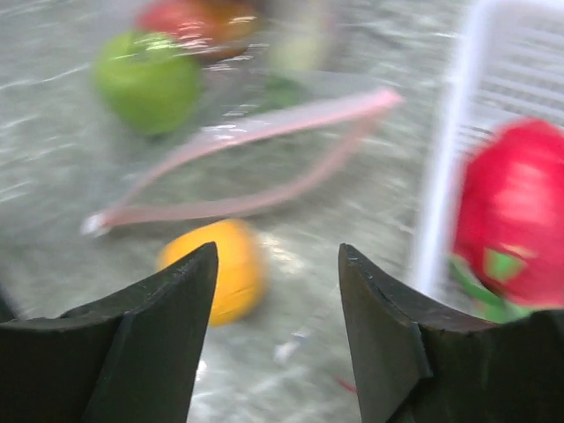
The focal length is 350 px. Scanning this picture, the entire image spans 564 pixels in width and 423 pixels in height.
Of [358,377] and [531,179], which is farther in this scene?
[531,179]

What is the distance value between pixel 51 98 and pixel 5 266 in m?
0.160

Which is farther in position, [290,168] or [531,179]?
[290,168]

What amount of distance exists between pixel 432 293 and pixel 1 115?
0.388 m

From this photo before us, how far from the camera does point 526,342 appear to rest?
0.037m

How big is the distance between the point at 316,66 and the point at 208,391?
11.87 inches

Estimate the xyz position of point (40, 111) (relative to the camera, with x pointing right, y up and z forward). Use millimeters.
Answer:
(-231, 91, 318)

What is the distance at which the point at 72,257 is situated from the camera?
0.896ft

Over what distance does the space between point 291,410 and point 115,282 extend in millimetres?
162

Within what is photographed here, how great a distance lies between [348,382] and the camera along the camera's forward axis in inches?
9.76

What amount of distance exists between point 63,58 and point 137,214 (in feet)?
0.622

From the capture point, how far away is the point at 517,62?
274mm

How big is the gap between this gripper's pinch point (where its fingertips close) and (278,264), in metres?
0.129

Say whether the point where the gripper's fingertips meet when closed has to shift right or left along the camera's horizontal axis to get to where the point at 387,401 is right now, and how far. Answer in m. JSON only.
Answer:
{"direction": "right", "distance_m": 0.027}

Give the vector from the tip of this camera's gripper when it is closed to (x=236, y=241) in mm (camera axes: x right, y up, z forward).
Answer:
(-30, -3, 86)

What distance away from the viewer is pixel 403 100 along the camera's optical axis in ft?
1.092

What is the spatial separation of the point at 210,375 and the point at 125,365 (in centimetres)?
20.0

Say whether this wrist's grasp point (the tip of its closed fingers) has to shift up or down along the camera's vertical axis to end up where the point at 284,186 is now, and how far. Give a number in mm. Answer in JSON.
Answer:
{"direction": "up", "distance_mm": 38}

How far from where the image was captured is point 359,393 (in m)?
0.107

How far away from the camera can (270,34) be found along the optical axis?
1.169 ft

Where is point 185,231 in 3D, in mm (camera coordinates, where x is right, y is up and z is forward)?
(-85, -18, 283)

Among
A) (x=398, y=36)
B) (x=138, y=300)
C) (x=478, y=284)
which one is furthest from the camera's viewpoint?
(x=398, y=36)

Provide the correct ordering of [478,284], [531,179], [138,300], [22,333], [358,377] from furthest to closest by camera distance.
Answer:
[478,284] → [531,179] → [358,377] → [138,300] → [22,333]

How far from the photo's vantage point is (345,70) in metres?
0.343

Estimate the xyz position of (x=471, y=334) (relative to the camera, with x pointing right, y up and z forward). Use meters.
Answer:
(0.022, -0.015, 0.042)

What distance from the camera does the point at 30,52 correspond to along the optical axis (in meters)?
0.341

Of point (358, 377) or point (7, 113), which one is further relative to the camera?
point (7, 113)
